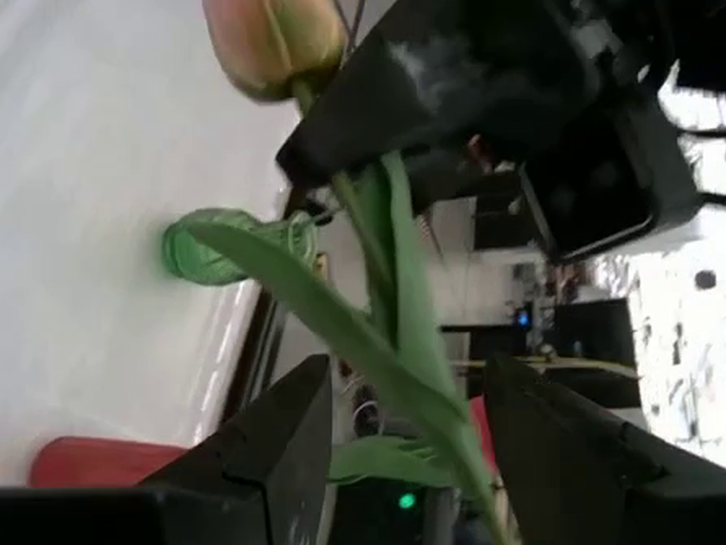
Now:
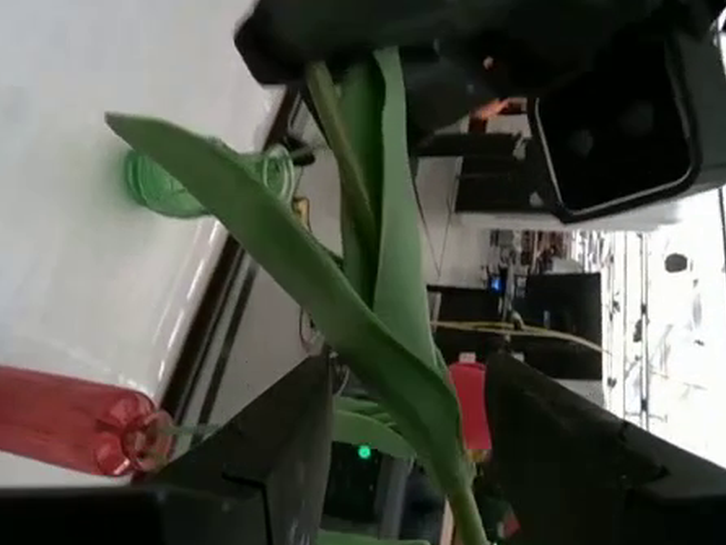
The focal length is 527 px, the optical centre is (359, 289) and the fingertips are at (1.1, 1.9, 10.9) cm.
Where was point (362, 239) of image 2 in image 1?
[386, 303]
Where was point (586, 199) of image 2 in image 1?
[577, 242]
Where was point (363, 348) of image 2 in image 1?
[395, 388]
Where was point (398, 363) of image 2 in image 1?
[426, 398]
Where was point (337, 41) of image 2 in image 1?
[353, 154]
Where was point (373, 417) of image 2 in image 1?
[411, 453]
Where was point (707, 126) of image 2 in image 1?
[660, 176]
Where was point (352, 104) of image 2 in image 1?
[364, 193]
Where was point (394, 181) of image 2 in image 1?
[405, 256]
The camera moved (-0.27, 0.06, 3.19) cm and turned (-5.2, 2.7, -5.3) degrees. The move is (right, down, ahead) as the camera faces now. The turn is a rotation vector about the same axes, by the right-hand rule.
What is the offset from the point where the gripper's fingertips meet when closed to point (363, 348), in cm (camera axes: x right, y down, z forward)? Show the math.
In image 1: (395, 388)
Lens distortion: small
Without the rotation = (395, 388) rotated by (5.2, -2.7, 5.3) degrees = (363, 341)
Shift in y = 341 - 348 = -7 px, too small to triangulate
Depth by eye ≈ 10.8 cm
Right of the camera = (x - centre x) * depth / focal length = (363 - 359) * 10.8 / 527 = 0.1 cm
Down from the camera = (y - centre y) * depth / focal length = (348 - 289) * 10.8 / 527 = 1.2 cm
From the fingertips = (right, down, depth) - fingertips = (0.1, 1.2, 10.8) - (1.1, 1.9, 10.9) = (-1.0, -0.7, -0.1) cm
Between the fingers? yes
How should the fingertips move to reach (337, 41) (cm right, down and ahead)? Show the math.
In image 1: (353, 154)
Lens distortion: small
Without the rotation = (353, 154) rotated by (5.2, -2.7, 5.3) degrees = (343, 100)
Shift in y = 100 - 41 = 59 px
Pixels from centre = 100 - 289 = -189 px
Depth = (focal length * move down - pixels from centre * move ahead) / shift = (527 * 0.06 - (-189) * 3.19) / 59 = (31.62 - (-602.91)) / 59 = 634.53 / 59 = 10.8 cm
Right of the camera = (x - centre x) * depth / focal length = (337 - 359) * 10.8 / 527 = -0.5 cm
Down from the camera = (y - centre y) * depth / focal length = (41 - 289) * 10.8 / 527 = -5.1 cm
From the fingertips = (right, down, depth) - fingertips = (-0.5, -5.1, 10.8) - (1.1, 1.9, 10.9) = (-1.6, -7.0, -0.1) cm
Between the fingers? no
